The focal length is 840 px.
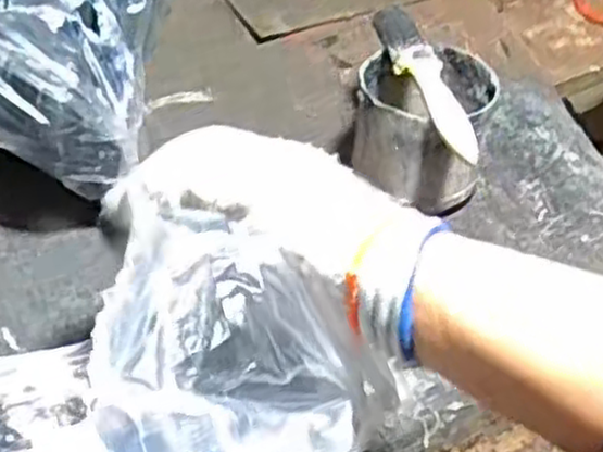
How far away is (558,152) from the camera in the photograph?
2.072 ft

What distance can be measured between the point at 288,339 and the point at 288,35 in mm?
429

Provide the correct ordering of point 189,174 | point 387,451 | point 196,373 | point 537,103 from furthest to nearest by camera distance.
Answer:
point 537,103, point 387,451, point 189,174, point 196,373

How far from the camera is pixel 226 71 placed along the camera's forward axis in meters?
0.687

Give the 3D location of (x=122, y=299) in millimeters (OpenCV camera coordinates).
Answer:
(-69, 28, 324)

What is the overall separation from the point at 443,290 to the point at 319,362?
0.065 metres

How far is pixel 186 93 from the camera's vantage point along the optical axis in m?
0.672

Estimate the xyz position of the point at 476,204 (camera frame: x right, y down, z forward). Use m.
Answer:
(0.124, -0.015, 0.593)

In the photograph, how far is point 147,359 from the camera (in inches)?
12.00

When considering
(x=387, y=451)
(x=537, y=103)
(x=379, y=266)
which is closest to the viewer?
(x=379, y=266)

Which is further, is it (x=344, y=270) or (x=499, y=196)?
(x=499, y=196)

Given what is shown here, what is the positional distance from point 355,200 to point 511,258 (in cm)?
7.3

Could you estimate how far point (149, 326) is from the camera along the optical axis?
1.027 ft

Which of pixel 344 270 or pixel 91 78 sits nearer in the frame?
pixel 344 270

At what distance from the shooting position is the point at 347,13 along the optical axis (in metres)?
0.741

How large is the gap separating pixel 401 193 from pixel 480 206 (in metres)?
0.067

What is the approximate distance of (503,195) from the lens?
0.605 meters

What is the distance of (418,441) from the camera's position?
1.613 ft

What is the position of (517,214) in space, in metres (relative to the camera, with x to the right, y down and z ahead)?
(0.154, -0.008, 0.593)

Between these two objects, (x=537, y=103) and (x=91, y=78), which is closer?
(x=91, y=78)

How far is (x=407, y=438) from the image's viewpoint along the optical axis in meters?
0.491

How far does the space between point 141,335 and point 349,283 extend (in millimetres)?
95

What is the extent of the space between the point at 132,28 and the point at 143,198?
0.252 m
